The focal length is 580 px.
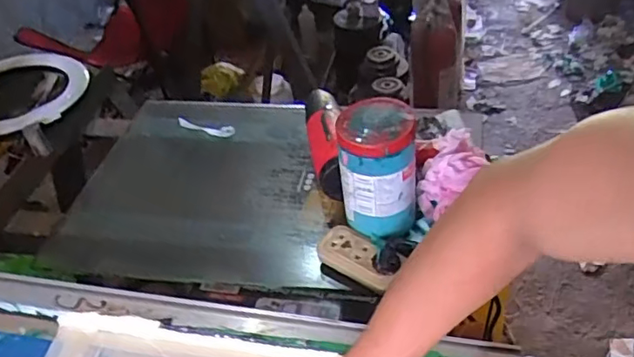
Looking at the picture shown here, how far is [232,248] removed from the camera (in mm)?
817

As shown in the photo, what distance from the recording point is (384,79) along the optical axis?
2265mm

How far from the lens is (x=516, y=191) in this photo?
399mm

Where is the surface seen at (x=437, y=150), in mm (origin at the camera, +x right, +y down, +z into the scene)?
(174, -39, 816)

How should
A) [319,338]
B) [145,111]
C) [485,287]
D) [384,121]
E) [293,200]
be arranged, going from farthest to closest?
[145,111]
[293,200]
[384,121]
[319,338]
[485,287]

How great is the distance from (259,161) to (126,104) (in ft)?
1.304

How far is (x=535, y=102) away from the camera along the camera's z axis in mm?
2674

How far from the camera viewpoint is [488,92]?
2662 millimetres

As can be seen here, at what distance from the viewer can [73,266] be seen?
3.056ft

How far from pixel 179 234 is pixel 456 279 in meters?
0.481

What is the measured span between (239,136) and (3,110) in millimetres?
500

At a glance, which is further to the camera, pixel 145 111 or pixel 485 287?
pixel 145 111

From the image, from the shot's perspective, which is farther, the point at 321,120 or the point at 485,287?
the point at 321,120

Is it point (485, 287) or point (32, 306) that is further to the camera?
point (32, 306)

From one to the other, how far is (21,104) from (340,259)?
782 mm

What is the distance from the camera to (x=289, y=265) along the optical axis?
800 mm

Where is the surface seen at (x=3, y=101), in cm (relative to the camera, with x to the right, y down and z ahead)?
(-58.4, -13.9, 116.2)

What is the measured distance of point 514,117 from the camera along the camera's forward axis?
8.376ft

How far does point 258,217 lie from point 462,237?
0.452 metres

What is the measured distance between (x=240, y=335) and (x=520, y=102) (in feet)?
7.787

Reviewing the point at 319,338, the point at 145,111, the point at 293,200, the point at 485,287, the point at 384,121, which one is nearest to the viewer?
the point at 485,287

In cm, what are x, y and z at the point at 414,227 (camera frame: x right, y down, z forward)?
(13.2, 6.6, 75.9)

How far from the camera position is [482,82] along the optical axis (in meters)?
2.724
